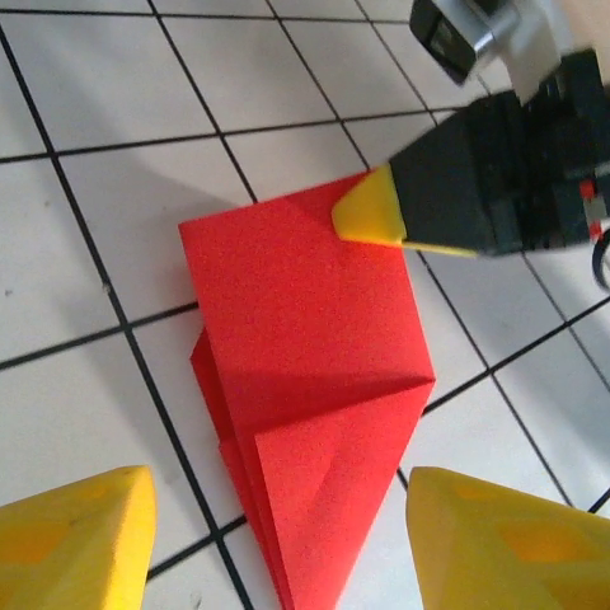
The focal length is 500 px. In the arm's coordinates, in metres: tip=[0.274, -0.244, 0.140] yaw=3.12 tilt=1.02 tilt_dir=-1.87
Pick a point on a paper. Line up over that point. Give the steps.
Paper: at (306, 331)
Spot straight below the gripper: (141, 536)
Error right in the picture ~ 0.054 m
Error up in the picture ~ 0.083 m
Picture right, in the arm's axes = (cos(yaw), sin(yaw)) = (cos(3.12), sin(3.12)) = (-1.000, 0.022)
Picture up, in the arm's axes = (-sin(yaw), cos(yaw)) = (-0.022, -1.000)
Move = error right * picture right + error up * picture up = 0.054 * (-1.000, 0.022) + 0.083 * (-0.022, -1.000) = (-0.056, -0.082) m
Target = tip + move = (0.274, -0.244) + (-0.056, -0.082) = (0.218, -0.326) m
Length of the move = sqrt((-0.056)**2 + (-0.082)**2) = 0.099 m
Lined up to begin with (within 0.02 m)? 0.099 >= 0.02, so no
